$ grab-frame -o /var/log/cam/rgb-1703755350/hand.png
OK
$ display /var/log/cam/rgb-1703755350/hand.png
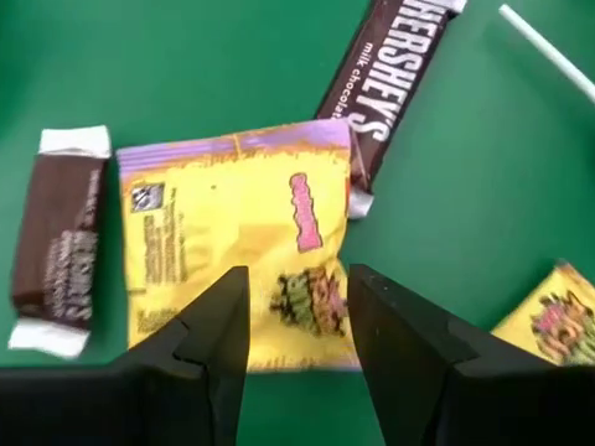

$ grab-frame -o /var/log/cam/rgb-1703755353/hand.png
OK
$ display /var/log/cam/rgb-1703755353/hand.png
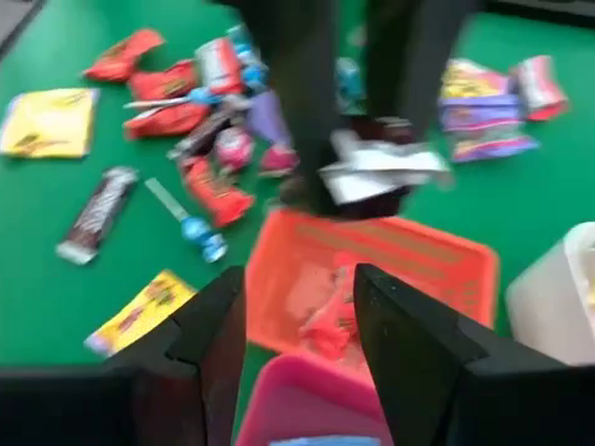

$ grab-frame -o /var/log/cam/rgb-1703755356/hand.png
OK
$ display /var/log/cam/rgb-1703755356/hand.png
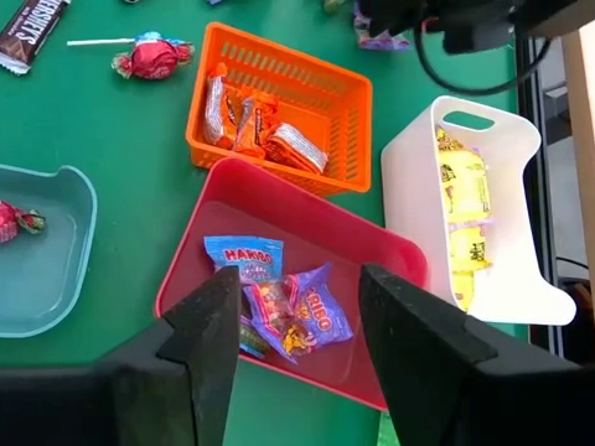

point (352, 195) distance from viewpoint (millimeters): 398
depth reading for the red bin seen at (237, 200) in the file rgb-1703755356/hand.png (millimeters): 324
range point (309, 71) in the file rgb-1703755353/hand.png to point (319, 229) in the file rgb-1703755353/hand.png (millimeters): 234
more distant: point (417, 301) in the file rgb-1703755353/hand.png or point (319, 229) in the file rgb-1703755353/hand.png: point (319, 229) in the file rgb-1703755353/hand.png
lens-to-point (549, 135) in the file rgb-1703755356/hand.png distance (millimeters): 615
